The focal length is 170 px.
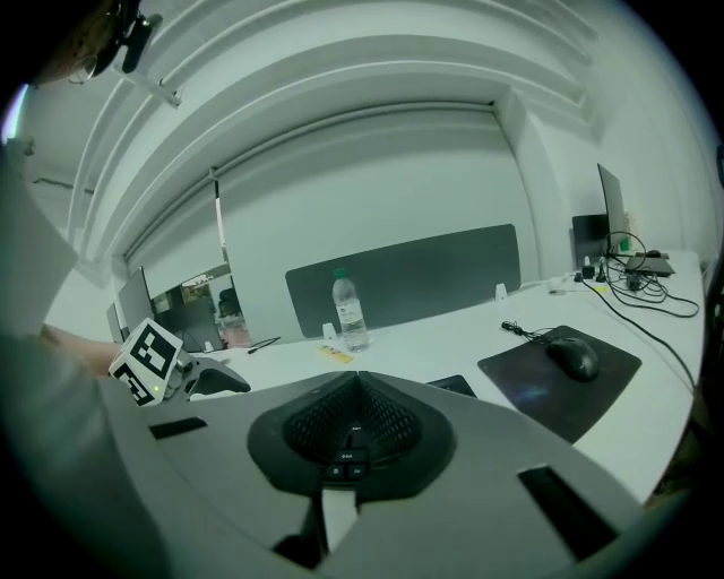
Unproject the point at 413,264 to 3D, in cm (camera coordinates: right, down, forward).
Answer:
(15.2, -6.9, 49.8)

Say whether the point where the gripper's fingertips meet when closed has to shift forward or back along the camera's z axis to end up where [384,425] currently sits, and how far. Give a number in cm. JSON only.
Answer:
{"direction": "back", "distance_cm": 3.5}

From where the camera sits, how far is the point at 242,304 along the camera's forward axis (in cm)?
86.2

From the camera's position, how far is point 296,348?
0.523 m

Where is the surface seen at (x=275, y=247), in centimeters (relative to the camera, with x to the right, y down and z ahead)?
(-44.3, -20.4, 80.1)

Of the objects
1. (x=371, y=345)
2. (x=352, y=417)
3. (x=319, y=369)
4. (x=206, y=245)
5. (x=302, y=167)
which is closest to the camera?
(x=352, y=417)

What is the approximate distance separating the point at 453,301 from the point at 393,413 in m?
0.524

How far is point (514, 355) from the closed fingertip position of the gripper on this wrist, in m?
0.329

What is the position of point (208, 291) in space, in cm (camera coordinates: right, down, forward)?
(-99.7, 2.6, 88.6)

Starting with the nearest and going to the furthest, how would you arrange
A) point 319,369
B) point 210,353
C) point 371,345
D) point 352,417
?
point 352,417 → point 319,369 → point 371,345 → point 210,353

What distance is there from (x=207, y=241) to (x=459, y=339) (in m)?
1.345

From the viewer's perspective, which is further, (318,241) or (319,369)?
(318,241)

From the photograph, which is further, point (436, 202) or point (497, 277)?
point (436, 202)

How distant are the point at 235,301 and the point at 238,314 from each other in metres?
0.084

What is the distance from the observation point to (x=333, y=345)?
496 millimetres

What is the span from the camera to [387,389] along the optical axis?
0.080 meters

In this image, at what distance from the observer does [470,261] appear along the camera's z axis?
0.488 meters

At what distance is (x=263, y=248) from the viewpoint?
807mm

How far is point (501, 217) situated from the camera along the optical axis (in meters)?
0.704

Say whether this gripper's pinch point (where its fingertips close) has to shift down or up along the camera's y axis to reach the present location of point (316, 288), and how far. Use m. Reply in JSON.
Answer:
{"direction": "up", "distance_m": 0.048}

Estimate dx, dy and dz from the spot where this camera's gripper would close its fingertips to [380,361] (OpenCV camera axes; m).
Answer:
(0.047, 0.115, 0.260)

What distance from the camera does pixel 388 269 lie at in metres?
0.504

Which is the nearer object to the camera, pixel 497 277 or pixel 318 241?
pixel 497 277

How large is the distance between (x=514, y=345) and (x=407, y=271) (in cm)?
33.2

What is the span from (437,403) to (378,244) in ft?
2.451

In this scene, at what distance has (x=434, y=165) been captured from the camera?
69.4 cm

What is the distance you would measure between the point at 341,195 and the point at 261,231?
45.0 cm
